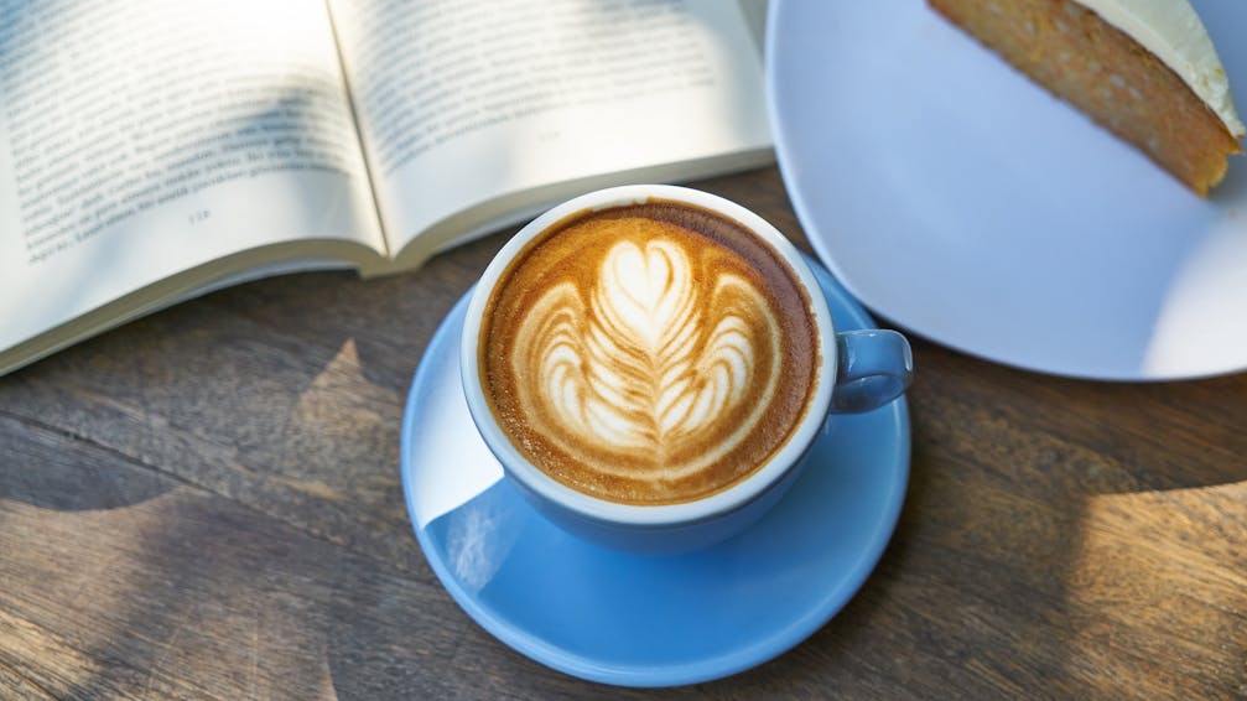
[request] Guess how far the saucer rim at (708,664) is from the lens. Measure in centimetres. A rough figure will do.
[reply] It's roughly 47 cm from the lens.
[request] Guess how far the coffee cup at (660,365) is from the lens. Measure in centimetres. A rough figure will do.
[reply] It's roughly 47 cm from the lens.
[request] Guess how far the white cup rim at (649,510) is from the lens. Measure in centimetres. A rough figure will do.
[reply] It's roughly 44 cm from the lens.
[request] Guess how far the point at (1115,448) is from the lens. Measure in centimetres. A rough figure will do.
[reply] It's roughly 53 cm from the lens.
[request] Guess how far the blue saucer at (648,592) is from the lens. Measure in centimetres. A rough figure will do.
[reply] It's roughly 49 cm from the lens.
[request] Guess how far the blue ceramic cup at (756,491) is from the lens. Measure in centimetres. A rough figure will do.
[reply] It's roughly 44 cm from the lens.
